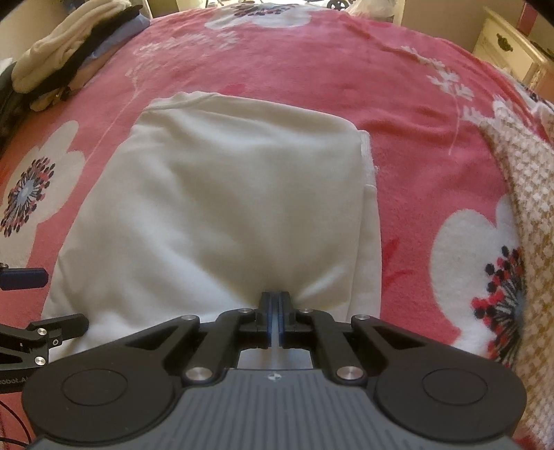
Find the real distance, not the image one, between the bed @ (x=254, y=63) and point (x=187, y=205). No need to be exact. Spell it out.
two hundred four millimetres

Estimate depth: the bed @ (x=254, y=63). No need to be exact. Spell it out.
two hundred forty-five millimetres

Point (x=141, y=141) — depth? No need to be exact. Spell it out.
one hundred sixty-three millimetres

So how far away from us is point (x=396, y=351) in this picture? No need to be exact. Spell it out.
sixty-five millimetres

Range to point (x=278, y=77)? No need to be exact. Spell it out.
two hundred thirty-three millimetres

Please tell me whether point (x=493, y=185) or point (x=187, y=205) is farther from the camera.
point (x=493, y=185)

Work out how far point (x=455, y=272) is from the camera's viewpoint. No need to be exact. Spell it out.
one hundred sixty-four millimetres

